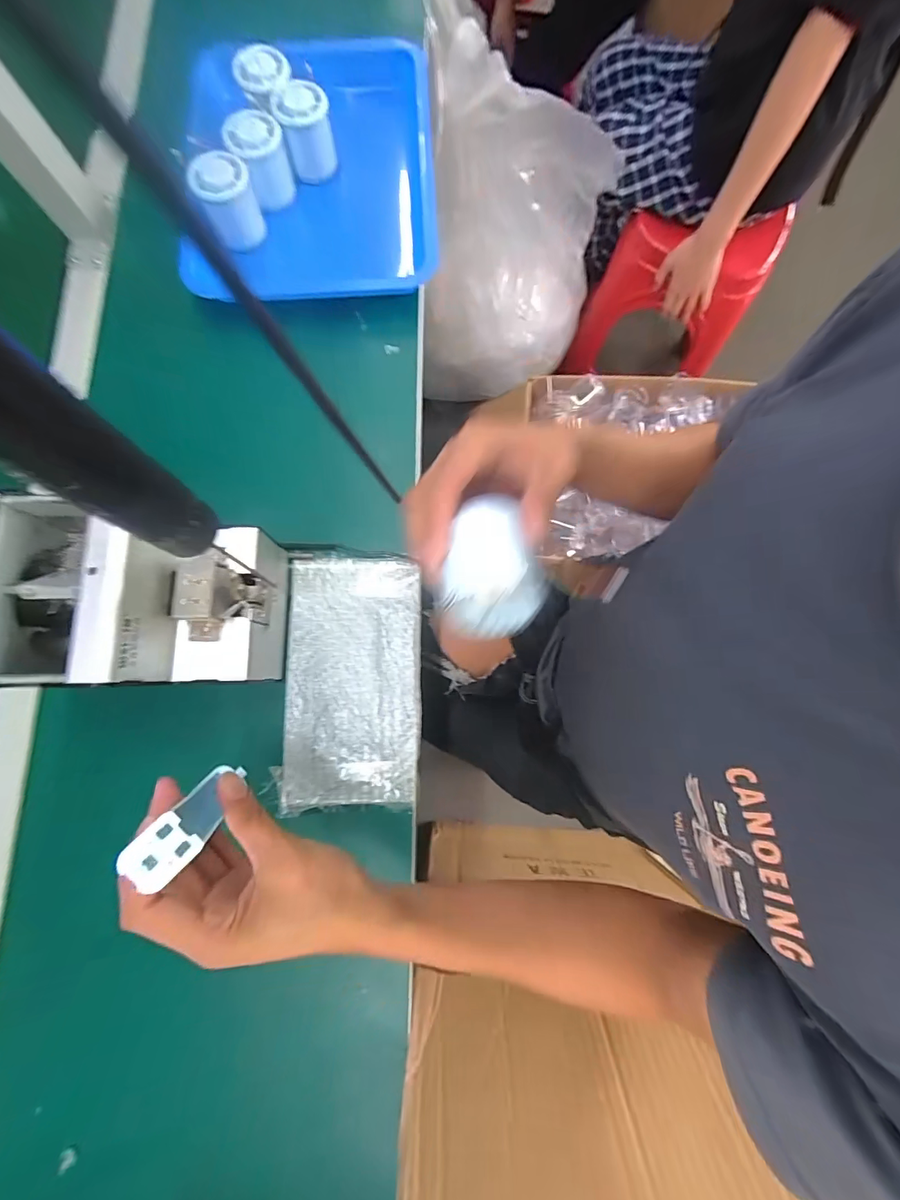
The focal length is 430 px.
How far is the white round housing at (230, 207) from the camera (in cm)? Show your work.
Edges: (208, 150), (242, 253)
Real span ≈ 11.0 cm
Span in the image = sqrt((242 - 208)^2 + (253 - 150)^2) = 108 px
Distance = focal length * real span / span in the image = 430 * 11.0 / 108 = 43.8 cm
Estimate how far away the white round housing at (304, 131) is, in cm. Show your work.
Edges: (289, 80), (327, 181)
Real span ≈ 11.4 cm
Span in the image = sqrt((327 - 289)^2 + (181 - 80)^2) = 108 px
Distance = focal length * real span / span in the image = 430 * 11.4 / 108 = 45.4 cm
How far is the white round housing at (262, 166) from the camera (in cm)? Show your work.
Edges: (237, 110), (290, 204)
Real span ≈ 11.3 cm
Span in the image = sqrt((290 - 237)^2 + (204 - 110)^2) = 108 px
Distance = focal length * real span / span in the image = 430 * 11.3 / 108 = 45.0 cm
